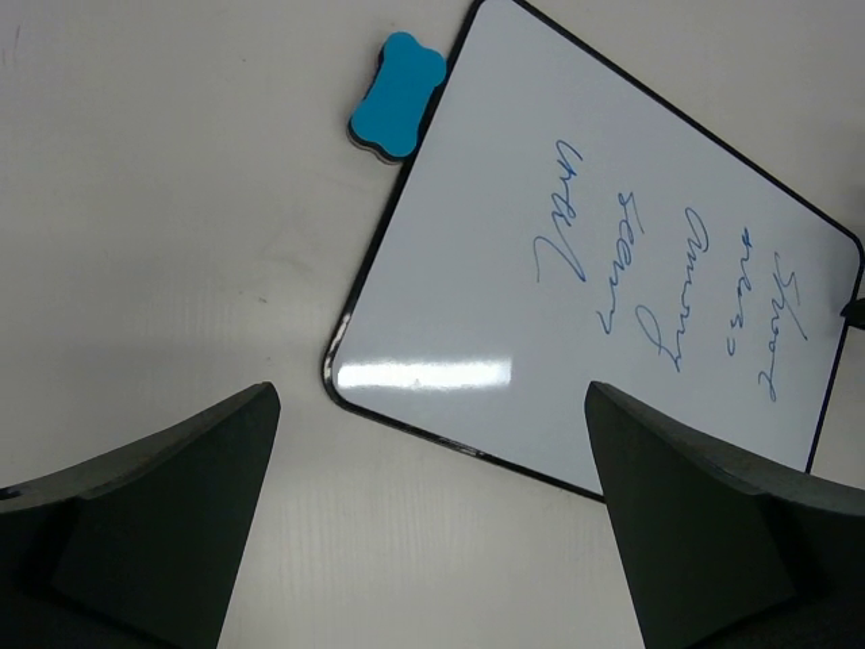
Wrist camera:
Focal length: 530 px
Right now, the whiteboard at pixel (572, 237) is 0.257 m from the gripper tips.
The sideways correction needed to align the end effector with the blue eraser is 0.028 m left.
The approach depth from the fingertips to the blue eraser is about 0.215 m.
